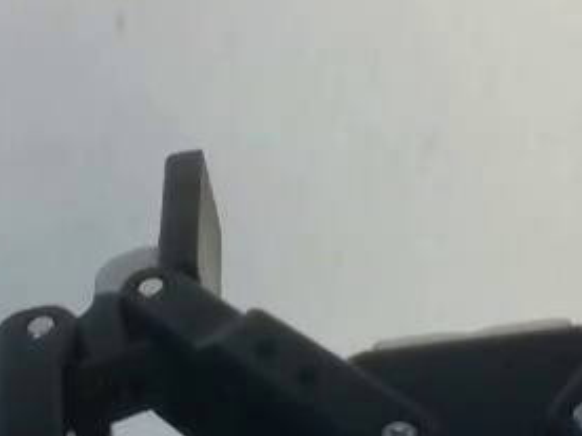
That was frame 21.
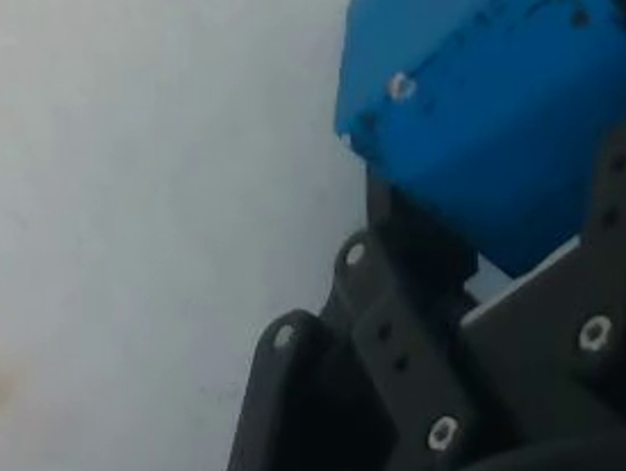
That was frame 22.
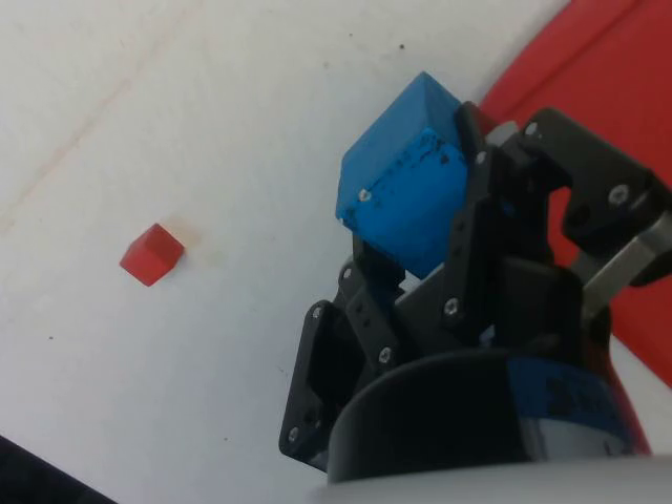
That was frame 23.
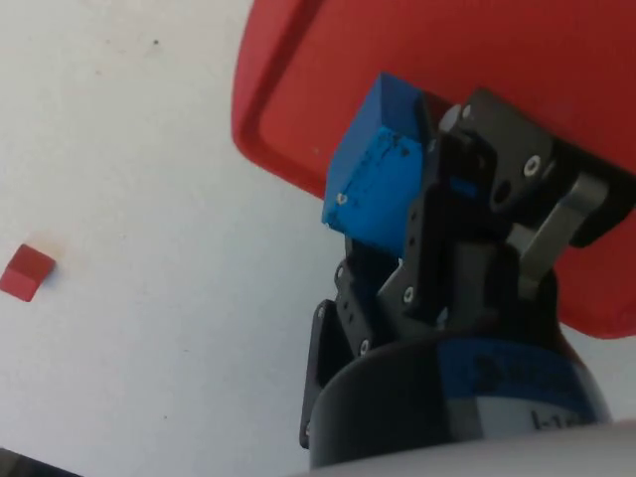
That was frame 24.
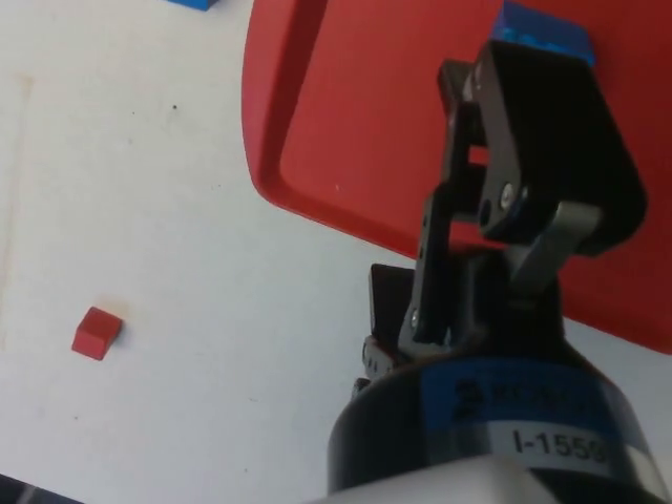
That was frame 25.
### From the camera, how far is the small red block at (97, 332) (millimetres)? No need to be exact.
The small red block at (97, 332) sits about 551 millimeters away.

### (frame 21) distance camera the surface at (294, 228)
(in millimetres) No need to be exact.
Looks like 547 millimeters.

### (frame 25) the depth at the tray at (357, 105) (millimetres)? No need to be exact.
Its depth is about 411 millimeters.

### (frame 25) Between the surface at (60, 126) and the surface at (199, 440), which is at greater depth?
The surface at (199, 440) is deeper.

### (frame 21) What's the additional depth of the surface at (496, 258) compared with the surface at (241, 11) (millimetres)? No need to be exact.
77 millimeters farther.

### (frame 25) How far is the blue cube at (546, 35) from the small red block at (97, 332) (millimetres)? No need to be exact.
approx 421 millimeters

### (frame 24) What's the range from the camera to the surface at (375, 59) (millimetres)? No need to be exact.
Depth: 374 millimeters.

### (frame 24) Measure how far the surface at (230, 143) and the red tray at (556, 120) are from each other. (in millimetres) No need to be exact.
Close to 217 millimeters.

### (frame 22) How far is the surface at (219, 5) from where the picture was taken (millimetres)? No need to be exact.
Looks like 277 millimeters.

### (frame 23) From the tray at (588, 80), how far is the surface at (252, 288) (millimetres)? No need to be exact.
That's roughly 281 millimeters.

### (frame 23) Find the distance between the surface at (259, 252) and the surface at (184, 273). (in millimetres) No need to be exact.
It's about 66 millimeters.

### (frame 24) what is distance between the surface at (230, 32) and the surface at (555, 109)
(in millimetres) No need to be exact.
I get 209 millimeters.

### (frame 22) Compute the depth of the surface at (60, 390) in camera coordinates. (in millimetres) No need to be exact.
348 millimeters or so.

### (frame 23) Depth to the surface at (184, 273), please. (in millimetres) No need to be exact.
505 millimeters, roughly.

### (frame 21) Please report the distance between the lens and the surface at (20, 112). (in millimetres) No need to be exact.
I'd estimate 505 millimeters.

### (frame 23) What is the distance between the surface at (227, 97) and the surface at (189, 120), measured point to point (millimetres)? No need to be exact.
33 millimeters

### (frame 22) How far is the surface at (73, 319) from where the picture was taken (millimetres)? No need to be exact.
Roughly 333 millimeters from the viewpoint.

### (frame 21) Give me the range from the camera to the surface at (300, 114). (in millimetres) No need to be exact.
Approximately 516 millimeters.

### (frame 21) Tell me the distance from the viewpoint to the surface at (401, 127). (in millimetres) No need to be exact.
Around 523 millimeters.

